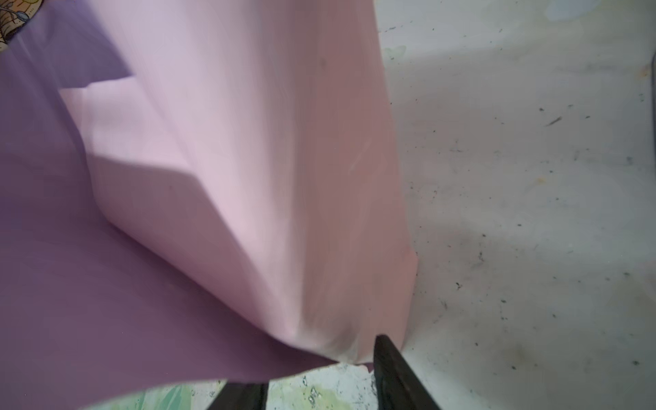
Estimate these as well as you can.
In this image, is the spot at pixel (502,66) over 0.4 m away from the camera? No.
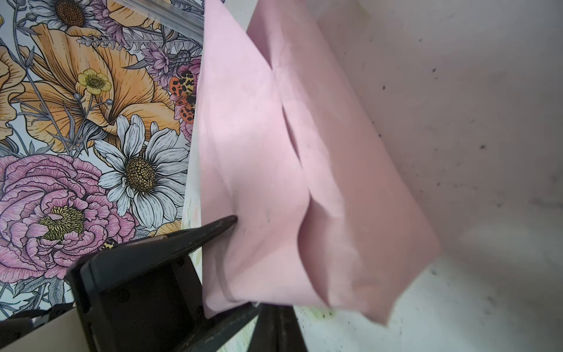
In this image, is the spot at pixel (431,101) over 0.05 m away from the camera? Yes.
